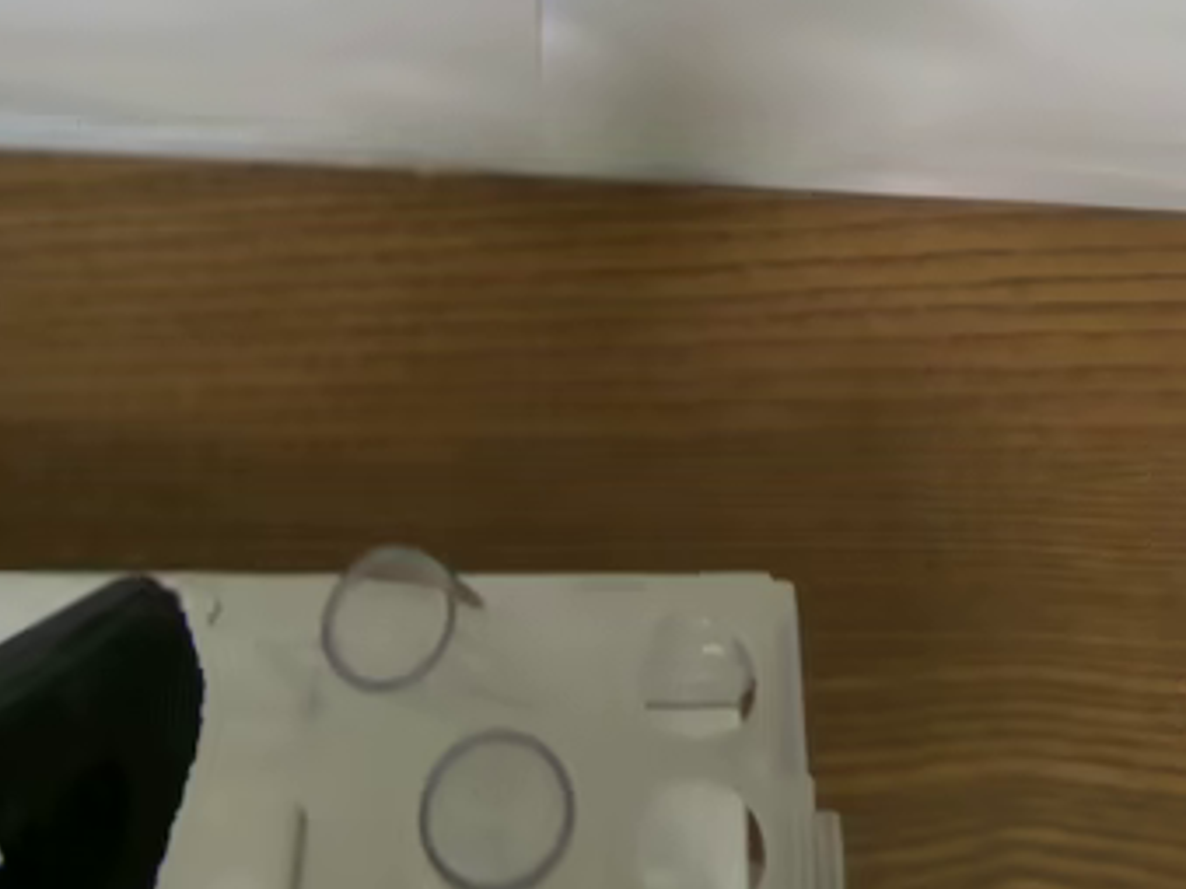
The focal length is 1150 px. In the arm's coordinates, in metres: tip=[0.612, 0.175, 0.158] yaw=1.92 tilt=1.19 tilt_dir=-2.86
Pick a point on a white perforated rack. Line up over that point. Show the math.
White perforated rack: pixel (704, 838)
Where the gripper would land: (659, 805)
Offset right in the picture: about 0.007 m
Offset up in the picture: about -0.004 m
Picture right, in the arm's axes = (cos(yaw), sin(yaw)) = (cos(1.92), sin(1.92)) = (-0.342, 0.940)
Picture up, in the arm's axes = (-sin(yaw), cos(yaw)) = (-0.940, -0.342)
Move = offset right * picture right + offset up * picture up = 0.007 * (-0.342, 0.940) + (-0.004) * (-0.940, -0.342) = (0.001, 0.008) m
New position = tip + move = (0.612, 0.175) + (0.001, 0.008) = (0.613, 0.183) m
Distance to move = sqrt(0.001^2 + 0.008^2) = 0.008 m
Lined up before the move (within 0.02 m)? 0.008 < 0.02, so yes
